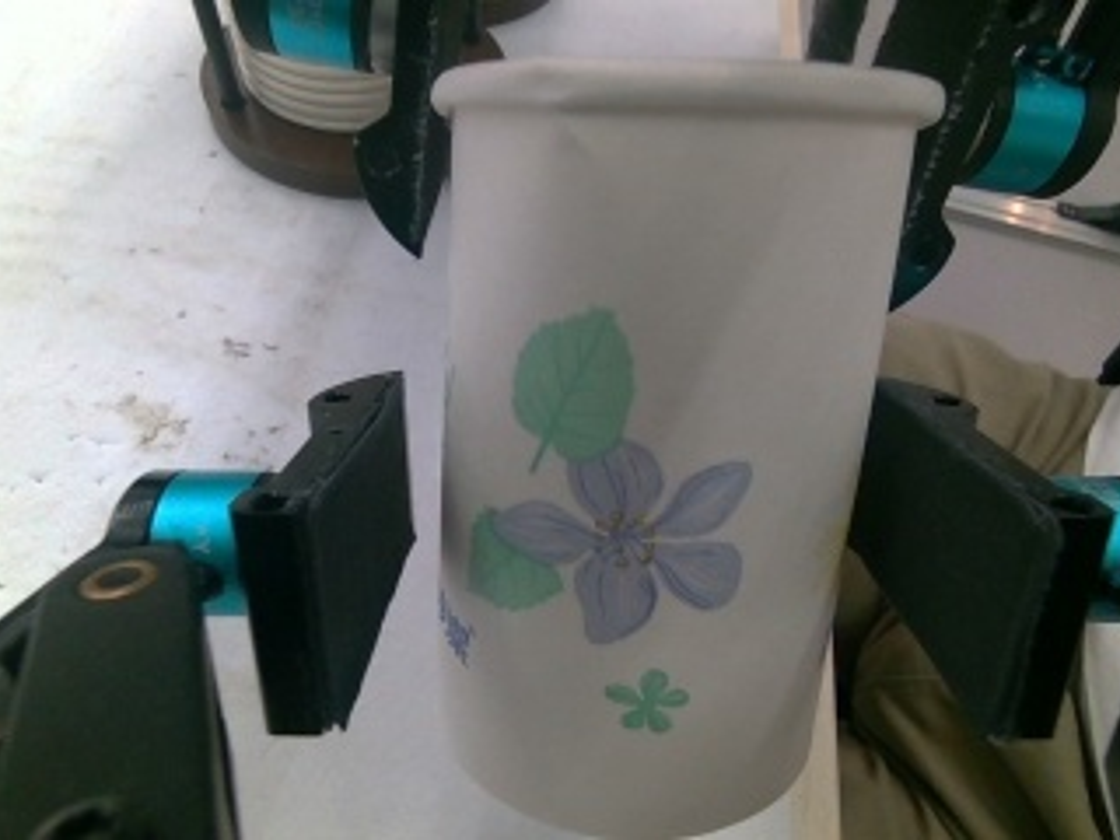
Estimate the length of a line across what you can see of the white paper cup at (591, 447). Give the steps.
True span ≈ 4.2 cm
Opposite edges: (447, 445), (860, 452)
Apparent span = √((860 - 447)² + (452 - 445)²) = 413 px
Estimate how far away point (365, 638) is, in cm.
8.4
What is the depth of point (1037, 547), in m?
0.062
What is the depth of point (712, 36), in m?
0.326
